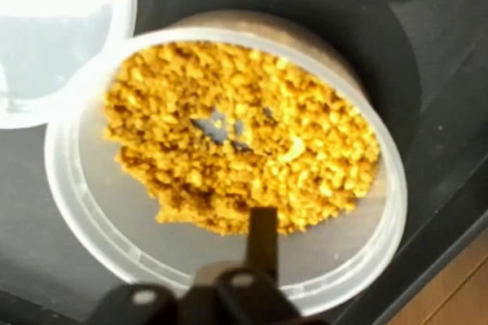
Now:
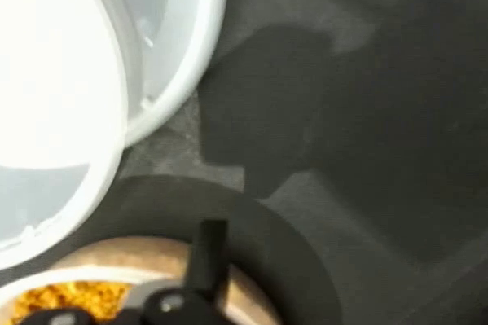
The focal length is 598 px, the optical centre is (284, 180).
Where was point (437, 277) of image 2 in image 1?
[483, 7]
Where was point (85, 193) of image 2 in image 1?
[118, 23]
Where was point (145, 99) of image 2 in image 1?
out of view
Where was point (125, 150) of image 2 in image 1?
out of view
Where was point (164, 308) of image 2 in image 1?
on the gripper
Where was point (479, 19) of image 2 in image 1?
out of view
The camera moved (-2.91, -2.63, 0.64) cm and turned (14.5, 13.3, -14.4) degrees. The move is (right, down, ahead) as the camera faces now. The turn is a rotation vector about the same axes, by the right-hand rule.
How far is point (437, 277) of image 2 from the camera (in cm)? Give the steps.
Match in image 1: (483, 7)
Lens distortion: small
Corrected for the turn = (483, 7) rotated by (-14.5, -13.3, 14.4) degrees = (350, 200)
Parallax in x = 350 - 437 = -87 px
Pixels from centre = 350 - 284 = 66 px
Depth = (focal length * move right - pixels from centre * move ahead) / parallax = (598 * (-2.91) - 66 * 0.64) / (-87) = (-1740.18 - 42.24) / (-87) = -1782.42 / (-87) = 20.5 cm
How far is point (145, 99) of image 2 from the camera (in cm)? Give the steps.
Match in image 1: out of view, so can't triangulate
Depth by eye: about 17.9 cm
